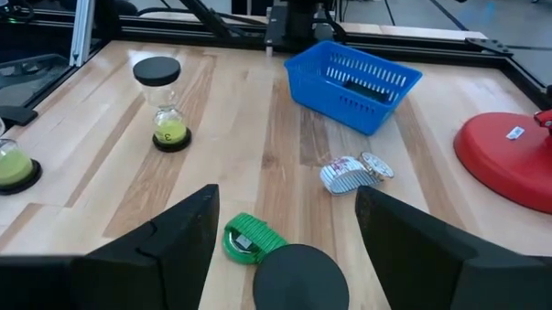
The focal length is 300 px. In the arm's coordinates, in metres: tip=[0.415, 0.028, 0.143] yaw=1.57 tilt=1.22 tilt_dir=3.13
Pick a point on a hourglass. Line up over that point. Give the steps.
Hourglass: at (156, 70)
Going straight down, the gripper lands at: (278, 273)
Gap right in the image ≈ -0.113 m
Gap up in the image ≈ 0.203 m
Image right, in the arm's axes = (cos(yaw), sin(yaw)) = (cos(1.57), sin(1.57)) = (0.001, 1.000)
Image up, in the arm's axes = (-sin(yaw), cos(yaw)) = (-1.000, 0.001)
Move = gap right × image right + gap up × image up = -0.113 × (0.001, 1.000) + 0.203 × (-1.000, 0.001) = (-0.203, -0.113) m
Goal = tip + move = (0.415, 0.028) + (-0.203, -0.113) = (0.212, -0.085) m
Distance to move = √((-0.203)² + (-0.113)²) = 0.232 m
Lined up before the move (within 0.02 m)? 0.232 ≥ 0.02, so no
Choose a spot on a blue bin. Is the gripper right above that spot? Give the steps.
Blue bin: at (330, 66)
Going straight down, the gripper lands at: (278, 273)
Gap right in the image ≈ 0.100 m
Gap up in the image ≈ 0.365 m
Image right, in the arm's axes = (cos(yaw), sin(yaw)) = (cos(1.57), sin(1.57)) = (0.001, 1.000)
Image up, in the arm's axes = (-sin(yaw), cos(yaw)) = (-1.000, 0.001)
Move = gap right × image right + gap up × image up = 0.100 × (0.001, 1.000) + 0.365 × (-1.000, 0.001) = (-0.365, 0.100) m
Goal = tip + move = (0.415, 0.028) + (-0.365, 0.100) = (0.050, 0.128) m
Distance to move = √((-0.365)² + 0.100²) = 0.378 m
Lined up (within 0.02 m)? 0.378 ≥ 0.02, so no
